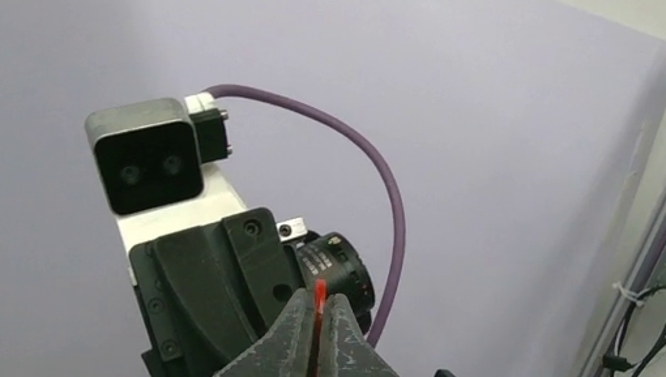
Looking through the camera, point (507,372) is about 0.83 m away.
Point (298,309) appears at a camera distance of 0.12 m.
Of point (408,137) and point (129,145), the camera is closer to point (129,145).
Seen from the camera, point (60,251) lies at a depth of 0.79 m.
Relative to the camera, point (82,154) sits at a depth of 0.77 m.
